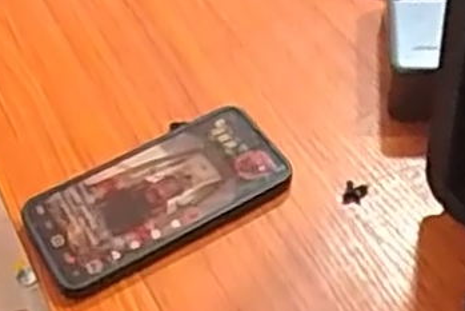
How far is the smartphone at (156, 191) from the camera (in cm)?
55.2
